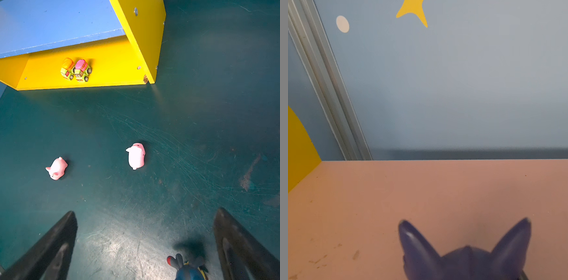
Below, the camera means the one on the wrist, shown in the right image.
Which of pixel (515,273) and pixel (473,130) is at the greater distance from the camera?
Pixel (473,130) is the farther one.

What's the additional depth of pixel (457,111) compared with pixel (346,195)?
About 12.0 cm further away.

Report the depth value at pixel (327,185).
Estimated at 23.7 cm.

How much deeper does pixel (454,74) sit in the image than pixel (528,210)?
Looks like 15.7 cm.

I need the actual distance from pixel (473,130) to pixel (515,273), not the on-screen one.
That's roughly 27.2 cm.

